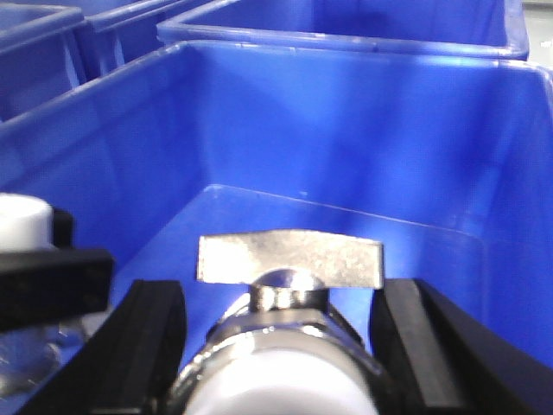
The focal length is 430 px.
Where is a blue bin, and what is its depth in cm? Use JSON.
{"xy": [430, 21], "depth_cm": 75.1}
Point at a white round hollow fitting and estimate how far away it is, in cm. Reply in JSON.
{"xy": [281, 380], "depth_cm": 8.0}
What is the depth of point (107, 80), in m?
0.331
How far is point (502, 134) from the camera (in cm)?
35.2
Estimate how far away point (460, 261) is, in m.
0.380
